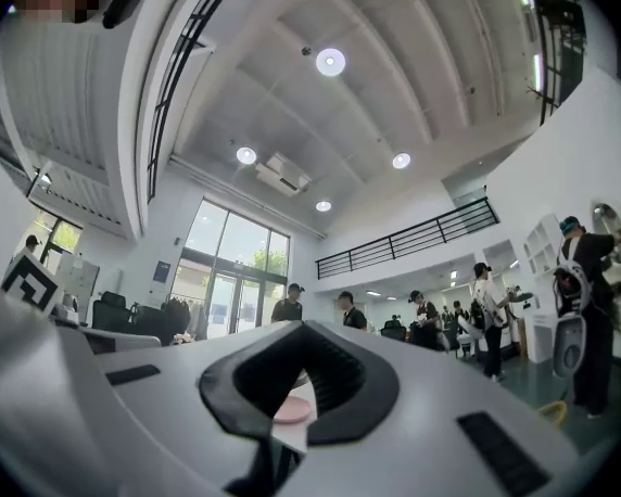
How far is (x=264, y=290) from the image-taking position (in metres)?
4.927

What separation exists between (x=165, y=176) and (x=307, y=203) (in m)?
5.021

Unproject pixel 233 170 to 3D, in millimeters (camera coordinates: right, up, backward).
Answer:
(-2506, 2537, -4731)

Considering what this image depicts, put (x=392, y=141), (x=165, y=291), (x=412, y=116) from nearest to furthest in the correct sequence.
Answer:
1. (x=165, y=291)
2. (x=412, y=116)
3. (x=392, y=141)

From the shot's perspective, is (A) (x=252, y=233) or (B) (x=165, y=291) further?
(A) (x=252, y=233)

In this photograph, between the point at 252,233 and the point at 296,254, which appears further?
the point at 296,254

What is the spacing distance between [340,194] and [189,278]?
5.786 m

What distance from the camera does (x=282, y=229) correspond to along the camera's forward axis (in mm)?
5900

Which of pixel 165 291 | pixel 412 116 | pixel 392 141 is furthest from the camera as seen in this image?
pixel 392 141

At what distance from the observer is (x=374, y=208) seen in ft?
17.971

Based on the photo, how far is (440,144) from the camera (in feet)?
13.121

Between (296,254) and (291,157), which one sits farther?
(296,254)

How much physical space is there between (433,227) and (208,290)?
6.210 meters

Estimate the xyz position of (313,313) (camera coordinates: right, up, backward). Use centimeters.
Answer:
(10.5, -234.4, -573.6)

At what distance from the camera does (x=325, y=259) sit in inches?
250.94

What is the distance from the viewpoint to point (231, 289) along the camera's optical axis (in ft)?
13.692

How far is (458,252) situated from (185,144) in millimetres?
7338

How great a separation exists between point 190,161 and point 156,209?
177.6 centimetres

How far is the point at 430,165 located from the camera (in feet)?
13.916

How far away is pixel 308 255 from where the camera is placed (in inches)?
255.50

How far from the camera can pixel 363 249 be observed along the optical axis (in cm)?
539.3

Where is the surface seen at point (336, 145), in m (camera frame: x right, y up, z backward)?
(0.811, 3.194, -4.555)

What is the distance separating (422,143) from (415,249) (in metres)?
3.674
